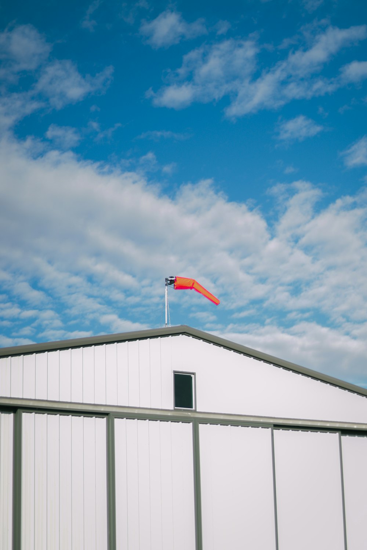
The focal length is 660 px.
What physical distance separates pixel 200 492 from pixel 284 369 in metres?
4.35

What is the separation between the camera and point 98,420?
15133 mm

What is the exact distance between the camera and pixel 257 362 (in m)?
18.2

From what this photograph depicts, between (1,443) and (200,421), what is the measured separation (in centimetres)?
511

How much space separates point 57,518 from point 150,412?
10.6 ft

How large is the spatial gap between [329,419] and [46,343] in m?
8.82

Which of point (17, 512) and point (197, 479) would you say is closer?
point (17, 512)

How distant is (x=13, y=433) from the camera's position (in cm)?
1392

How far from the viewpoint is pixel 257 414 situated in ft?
58.2

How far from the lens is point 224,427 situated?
55.9 feet

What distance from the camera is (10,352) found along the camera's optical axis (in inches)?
553

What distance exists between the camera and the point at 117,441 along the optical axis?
15.2 m

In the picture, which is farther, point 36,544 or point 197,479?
point 197,479

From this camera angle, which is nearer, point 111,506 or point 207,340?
point 111,506

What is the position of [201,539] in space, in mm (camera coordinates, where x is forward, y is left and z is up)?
(15836, -429, -6366)

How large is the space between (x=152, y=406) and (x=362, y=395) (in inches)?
279

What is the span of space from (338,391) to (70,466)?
8.55 metres

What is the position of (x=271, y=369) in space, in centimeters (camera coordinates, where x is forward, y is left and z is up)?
(1838, -247, -263)

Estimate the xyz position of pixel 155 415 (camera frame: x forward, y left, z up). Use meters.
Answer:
(15.96, 0.69, -3.41)

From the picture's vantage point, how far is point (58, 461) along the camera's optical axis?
1436 centimetres

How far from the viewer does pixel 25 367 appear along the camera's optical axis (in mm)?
14289
